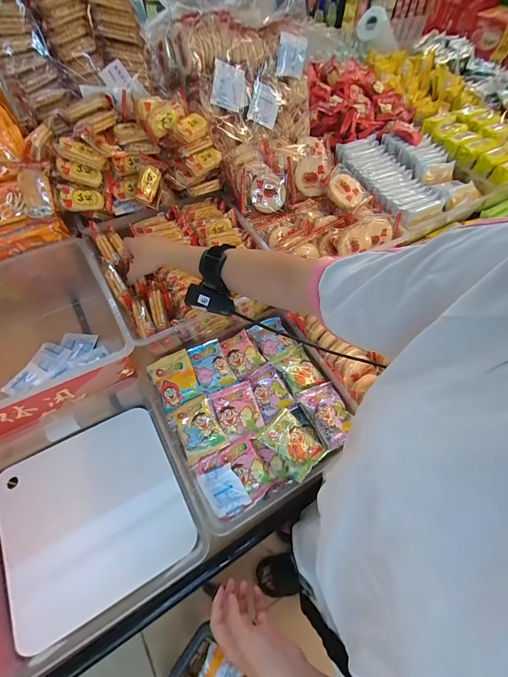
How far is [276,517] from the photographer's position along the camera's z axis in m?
0.54

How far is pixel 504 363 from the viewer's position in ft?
0.59

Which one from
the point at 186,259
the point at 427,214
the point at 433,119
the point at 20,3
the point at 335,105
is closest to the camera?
the point at 186,259

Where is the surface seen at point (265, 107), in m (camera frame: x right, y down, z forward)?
(0.026, -0.513, 0.687)

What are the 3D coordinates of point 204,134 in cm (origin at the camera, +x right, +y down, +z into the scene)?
(-9.9, -41.2, 62.4)

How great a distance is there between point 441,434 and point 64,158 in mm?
697

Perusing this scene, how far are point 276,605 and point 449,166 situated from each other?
140.8 centimetres

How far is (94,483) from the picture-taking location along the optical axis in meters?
0.54

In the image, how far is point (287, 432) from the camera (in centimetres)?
50.6

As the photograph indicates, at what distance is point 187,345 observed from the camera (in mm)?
582

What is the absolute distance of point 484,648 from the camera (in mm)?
153

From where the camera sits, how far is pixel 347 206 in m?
0.65

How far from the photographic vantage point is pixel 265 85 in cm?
66.6

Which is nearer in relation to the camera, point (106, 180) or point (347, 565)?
point (347, 565)

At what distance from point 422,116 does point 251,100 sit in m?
0.61

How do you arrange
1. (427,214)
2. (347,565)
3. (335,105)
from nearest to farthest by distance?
1. (347,565)
2. (427,214)
3. (335,105)

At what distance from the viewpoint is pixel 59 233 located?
577 mm

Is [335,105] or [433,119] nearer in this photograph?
[335,105]

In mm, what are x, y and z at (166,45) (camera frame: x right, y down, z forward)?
(-176, -593, 623)

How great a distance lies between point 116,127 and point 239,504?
71.5 centimetres

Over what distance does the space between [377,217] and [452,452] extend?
0.58 meters

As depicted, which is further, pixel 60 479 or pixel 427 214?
pixel 427 214

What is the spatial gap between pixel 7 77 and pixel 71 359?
1.701 feet
